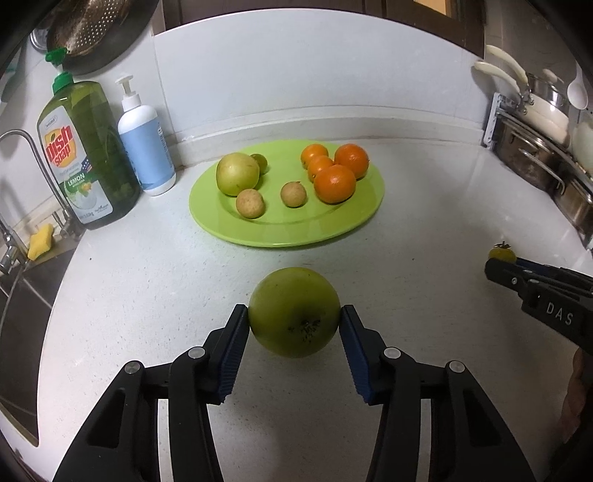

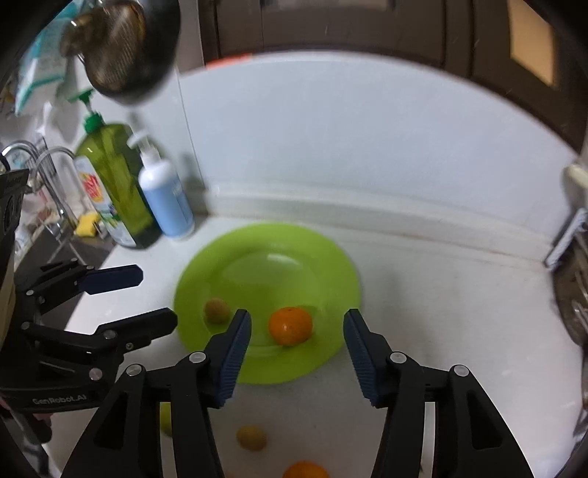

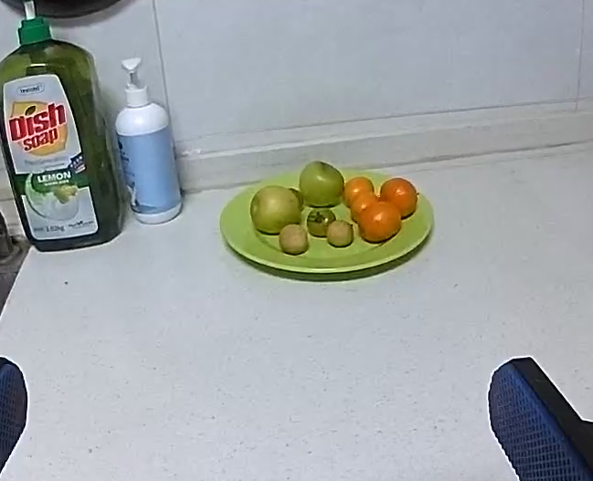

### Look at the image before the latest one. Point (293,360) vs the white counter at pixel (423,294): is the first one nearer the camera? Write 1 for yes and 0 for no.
1

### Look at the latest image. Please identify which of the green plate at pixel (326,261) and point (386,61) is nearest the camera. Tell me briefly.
Should be the green plate at pixel (326,261).

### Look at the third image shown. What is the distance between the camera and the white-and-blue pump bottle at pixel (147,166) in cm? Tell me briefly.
I'd say 59.5 cm.

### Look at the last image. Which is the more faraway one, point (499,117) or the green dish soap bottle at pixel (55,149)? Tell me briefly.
Point (499,117), by depth.

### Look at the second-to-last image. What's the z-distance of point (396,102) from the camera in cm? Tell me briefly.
I'd estimate 20.6 cm.

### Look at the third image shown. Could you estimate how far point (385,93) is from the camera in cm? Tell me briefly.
The depth is 70.5 cm.

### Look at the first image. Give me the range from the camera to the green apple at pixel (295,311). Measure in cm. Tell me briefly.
The camera is 10.1 cm from the green apple at pixel (295,311).

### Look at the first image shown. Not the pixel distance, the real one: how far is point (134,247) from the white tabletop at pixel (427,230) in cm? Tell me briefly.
roughly 32.4 cm

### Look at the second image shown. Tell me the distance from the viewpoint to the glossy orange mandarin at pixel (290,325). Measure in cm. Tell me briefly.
Looks like 20.1 cm.

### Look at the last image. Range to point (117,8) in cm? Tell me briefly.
Roughly 59.1 cm from the viewpoint.

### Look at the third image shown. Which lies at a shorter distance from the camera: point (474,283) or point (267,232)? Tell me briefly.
It's point (474,283).

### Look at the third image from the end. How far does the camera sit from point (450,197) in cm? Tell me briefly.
24.5 cm from the camera.

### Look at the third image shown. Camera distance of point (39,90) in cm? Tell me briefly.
That's 49.7 cm.

